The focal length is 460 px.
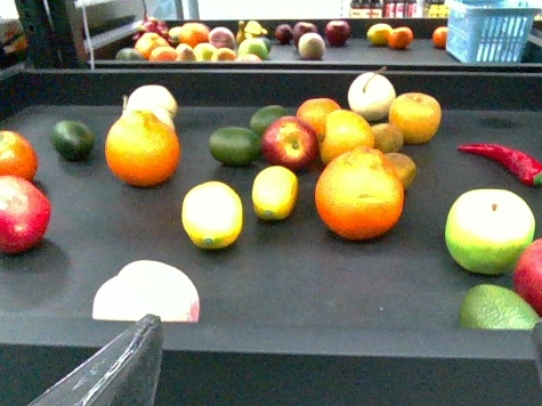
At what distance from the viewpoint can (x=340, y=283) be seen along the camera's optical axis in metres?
0.44

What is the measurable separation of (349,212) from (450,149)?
0.34m

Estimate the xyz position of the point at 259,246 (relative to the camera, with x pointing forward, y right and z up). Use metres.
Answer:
(0.501, -0.012, -0.049)

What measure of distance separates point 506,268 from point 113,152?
496mm

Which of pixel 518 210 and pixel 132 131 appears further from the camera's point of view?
pixel 132 131

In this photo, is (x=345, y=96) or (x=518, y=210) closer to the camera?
(x=518, y=210)

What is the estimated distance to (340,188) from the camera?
48.4 centimetres

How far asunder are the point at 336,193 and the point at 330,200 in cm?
1.0

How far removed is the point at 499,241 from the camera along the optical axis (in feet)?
1.31

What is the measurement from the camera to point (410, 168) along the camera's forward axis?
1.958 feet

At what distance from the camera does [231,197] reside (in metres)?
0.50

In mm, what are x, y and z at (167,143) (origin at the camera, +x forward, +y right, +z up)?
(632, -139, 80)

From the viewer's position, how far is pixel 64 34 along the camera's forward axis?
1092mm

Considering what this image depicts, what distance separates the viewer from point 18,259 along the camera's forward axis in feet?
1.62

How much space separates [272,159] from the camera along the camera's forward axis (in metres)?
0.67

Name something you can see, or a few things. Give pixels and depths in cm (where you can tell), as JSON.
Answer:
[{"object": "large orange", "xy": [361, 192], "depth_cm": 47.5}, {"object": "shelf", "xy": [398, 390]}, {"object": "pale peach", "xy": [148, 290]}, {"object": "lemon", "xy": [212, 212], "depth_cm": 48.2}]

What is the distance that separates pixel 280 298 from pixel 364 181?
0.15m

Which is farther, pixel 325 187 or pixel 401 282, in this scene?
pixel 325 187
